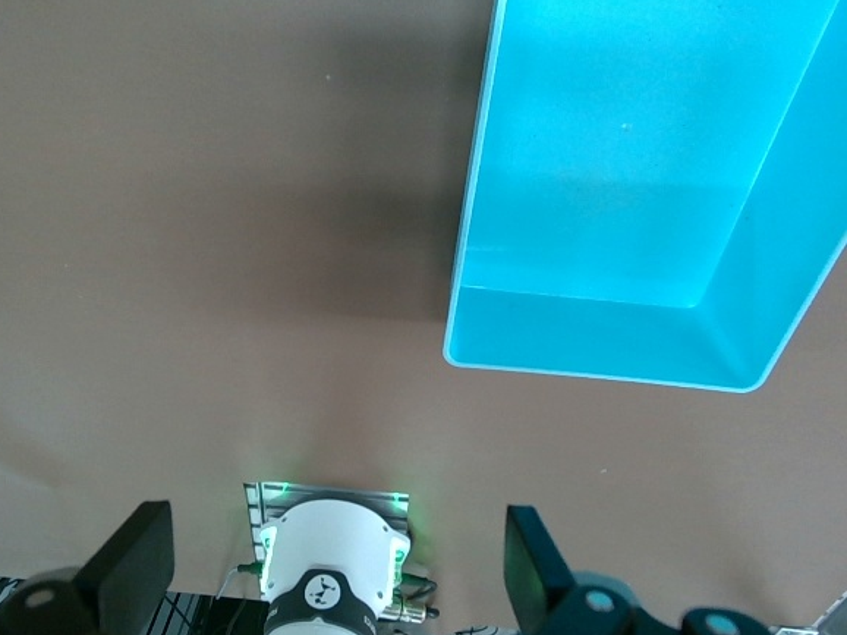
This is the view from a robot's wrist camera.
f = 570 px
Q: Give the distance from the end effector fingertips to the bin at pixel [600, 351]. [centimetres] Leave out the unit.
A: 33.5
